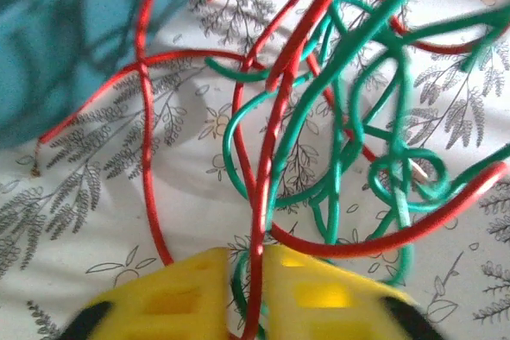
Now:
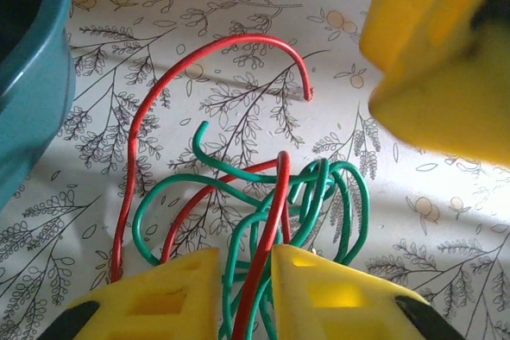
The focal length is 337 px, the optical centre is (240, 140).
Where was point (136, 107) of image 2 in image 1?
out of view
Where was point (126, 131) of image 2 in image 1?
[243, 11]
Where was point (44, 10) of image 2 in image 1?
out of view
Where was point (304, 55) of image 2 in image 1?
out of view
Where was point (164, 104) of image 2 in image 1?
out of view
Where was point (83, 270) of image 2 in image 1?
[193, 121]
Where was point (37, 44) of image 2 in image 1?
out of view
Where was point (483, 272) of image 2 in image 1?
out of view
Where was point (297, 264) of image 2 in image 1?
on the gripper
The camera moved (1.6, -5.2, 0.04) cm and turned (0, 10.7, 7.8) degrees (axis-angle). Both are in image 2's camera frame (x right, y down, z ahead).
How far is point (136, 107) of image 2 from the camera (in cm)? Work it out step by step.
In image 1: out of view, so can't triangulate
Depth by eye ~ 15.3 cm
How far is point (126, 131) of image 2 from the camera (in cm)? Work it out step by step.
In image 1: (243, 11)
Lens distortion: small
Corrected for the turn = (243, 11) rotated by (0, -10.7, -7.8) degrees = (162, 13)
Disparity in y = 13 - 131 = -118 px
Pixels from centre = 13 - 140 = -127 px
Depth = (focal length * move down - pixels from centre * move ahead) / disparity = (337 * (-5.2) - (-127) * 0.04) / (-118) = (-1752.4 - (-5.08)) / (-118) = -1747.32 / (-118) = 14.8 cm
